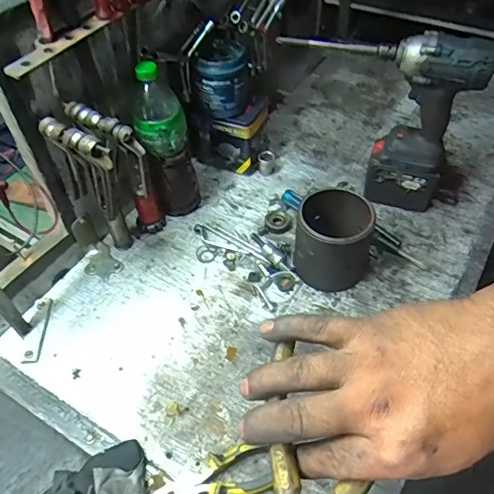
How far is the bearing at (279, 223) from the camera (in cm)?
82.0
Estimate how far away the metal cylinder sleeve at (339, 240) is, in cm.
71.1
